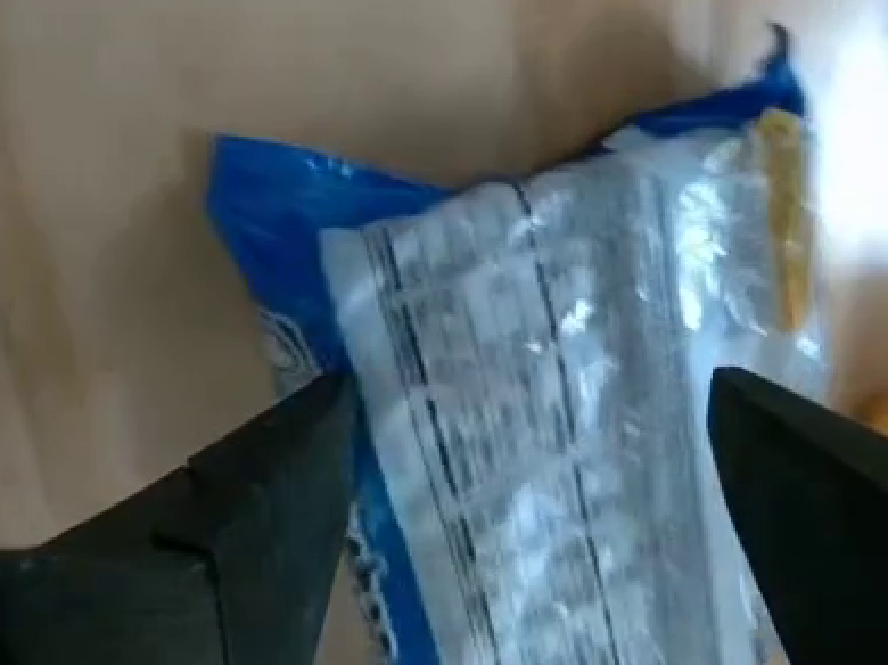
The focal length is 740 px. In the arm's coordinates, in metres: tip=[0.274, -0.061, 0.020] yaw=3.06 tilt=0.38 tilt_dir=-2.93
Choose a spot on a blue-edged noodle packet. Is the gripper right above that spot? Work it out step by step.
Blue-edged noodle packet: pixel (572, 345)
Going straight down, the gripper lands at: (513, 372)
Offset right in the picture ≈ 0.010 m
Offset up in the picture ≈ 0.004 m
Picture right, in the arm's axes = (cos(yaw), sin(yaw)) = (cos(3.06), sin(3.06)) = (-0.997, 0.082)
Picture up, in the arm's axes = (-sin(yaw), cos(yaw)) = (-0.082, -0.997)
Move = offset right × picture right + offset up × picture up = 0.010 × (-0.997, 0.082) + 0.004 × (-0.082, -0.997) = (-0.010, -0.003) m
Goal = tip + move = (0.274, -0.061) + (-0.010, -0.003) = (0.264, -0.064) m
Length of the move = √((-0.010)² + (-0.003)²) = 0.010 m
Lined up (within 0.02 m)? 0.010 < 0.02, so yes
